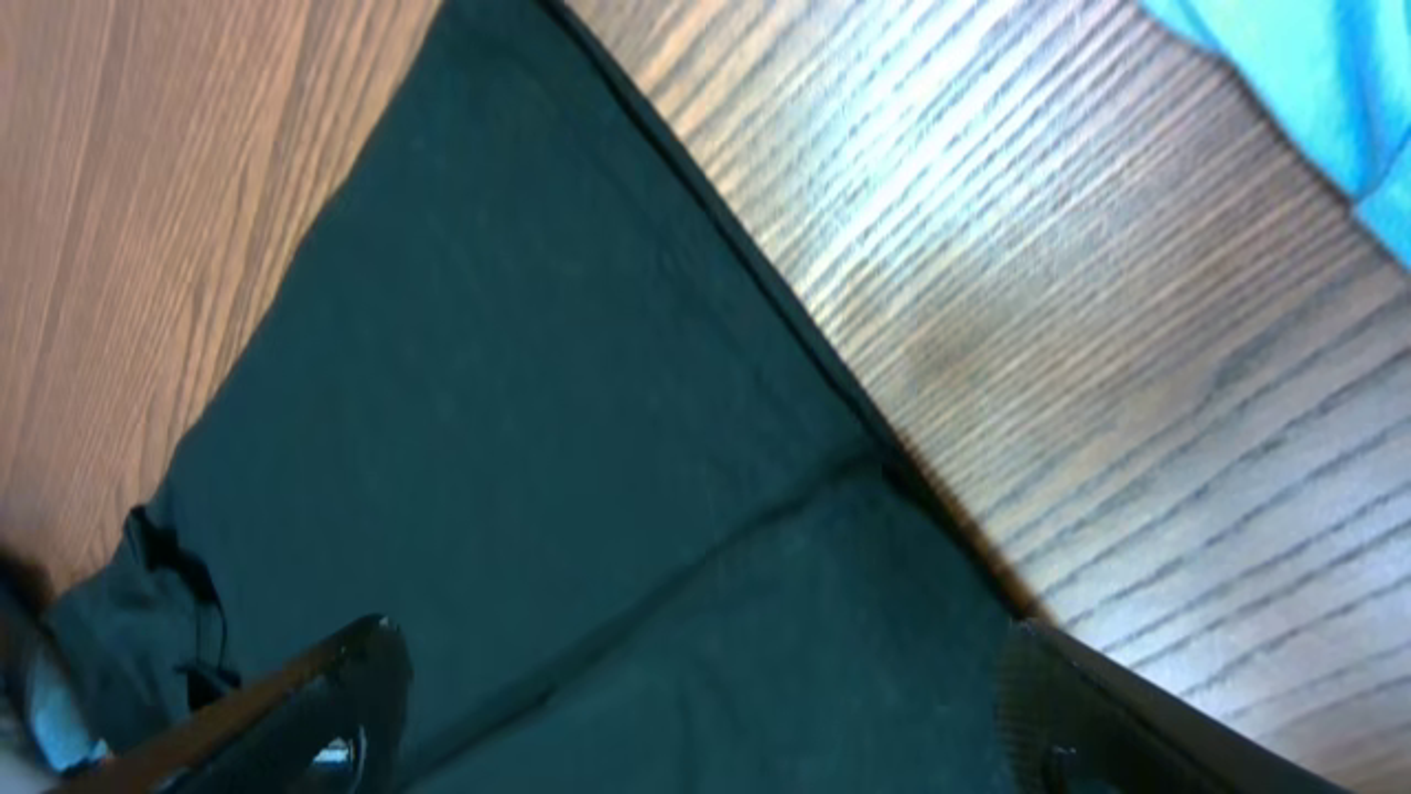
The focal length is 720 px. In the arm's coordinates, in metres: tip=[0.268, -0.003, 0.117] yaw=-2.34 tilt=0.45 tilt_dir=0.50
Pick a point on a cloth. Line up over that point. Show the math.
Cloth: at (1315, 51)
Going straight down, the gripper lands at: (888, 398)
Offset right in the image ≈ 0.078 m
Offset up in the image ≈ 0.085 m
Image right, in the arm's axes = (cos(yaw), sin(yaw)) = (cos(-2.34), sin(-2.34)) = (-0.696, -0.718)
Image up, in the arm's axes = (-sin(yaw), cos(yaw)) = (0.718, -0.696)
Move = offset right * image right + offset up * image up = 0.078 * (-0.696, -0.718) + 0.085 * (0.718, -0.696) = (0.007, -0.115) m
New position = tip + move = (0.268, -0.003) + (0.007, -0.115) = (0.275, -0.118) m
Length of the move = sqrt(0.007^2 + (-0.115)^2) = 0.115 m
Lined up to begin with (within 0.02 m)? 0.115 >= 0.02, so no
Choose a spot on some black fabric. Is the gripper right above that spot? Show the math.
Black fabric: at (541, 448)
Going straight down, the gripper lands at: (888, 398)
Offset right in the image ≈ -0.126 m
Offset up in the image ≈ -0.038 m
Image right, in the arm's axes = (cos(yaw), sin(yaw)) = (cos(-2.34), sin(-2.34)) = (-0.696, -0.718)
Image up, in the arm's axes = (-sin(yaw), cos(yaw)) = (0.718, -0.696)
Move = offset right * image right + offset up * image up = -0.126 * (-0.696, -0.718) + (-0.038) * (0.718, -0.696) = (0.060, 0.117) m
New position = tip + move = (0.268, -0.003) + (0.060, 0.117) = (0.328, 0.114) m
Length of the move = sqrt(0.060^2 + 0.117^2) = 0.131 m
Lined up (within 0.02 m)? 0.131 >= 0.02, so no
